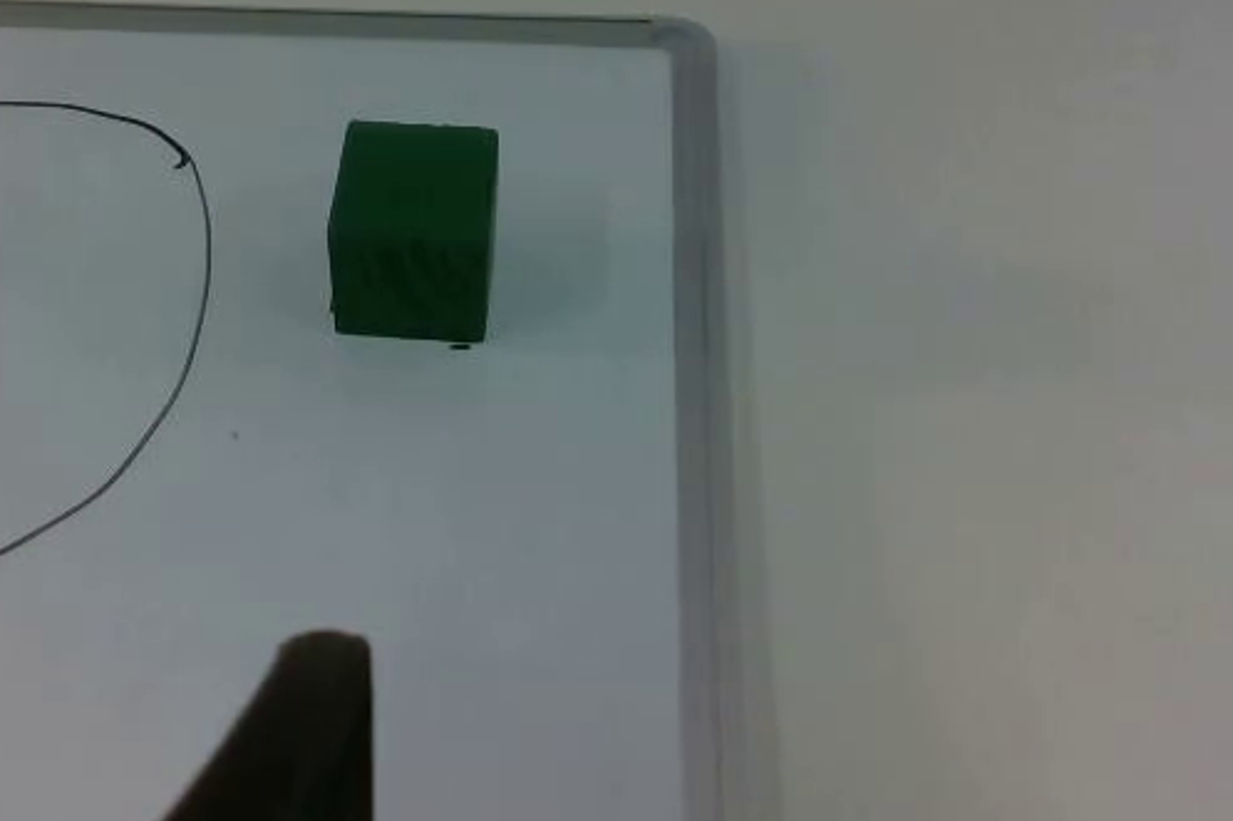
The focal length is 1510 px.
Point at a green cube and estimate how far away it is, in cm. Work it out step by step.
Location: (415, 192)
Edge pixels: (404, 338), (417, 125)
Size in the image = sqrt((417 - 404)**2 + (338 - 125)**2) = 213 px
Actual size ~ 6.8 cm
Depth = focal length * actual size / size in the image = 1510 * 6.8 / 213 = 48.2 cm
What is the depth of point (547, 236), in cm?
51.6
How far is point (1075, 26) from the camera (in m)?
0.584
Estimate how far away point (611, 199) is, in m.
0.527
